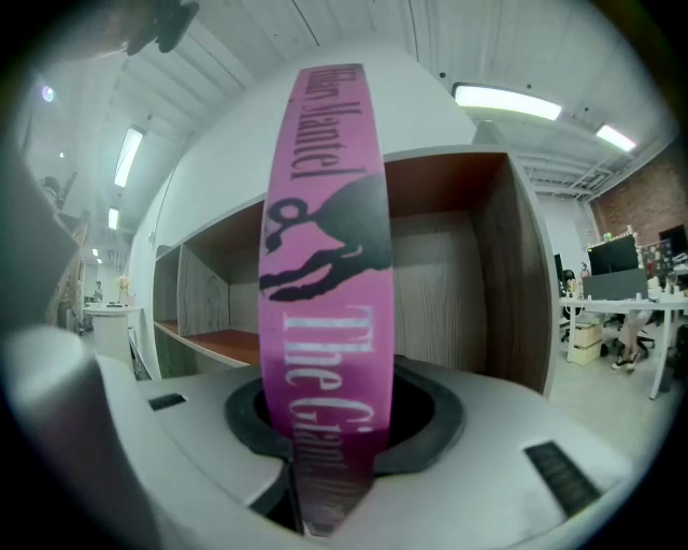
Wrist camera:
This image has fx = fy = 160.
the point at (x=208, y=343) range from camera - 230 millimeters
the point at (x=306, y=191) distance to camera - 69 millimeters
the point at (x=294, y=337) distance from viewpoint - 62 millimeters
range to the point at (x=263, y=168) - 418 millimeters
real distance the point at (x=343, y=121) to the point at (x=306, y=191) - 52 millimeters
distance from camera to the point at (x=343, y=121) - 74 millimeters
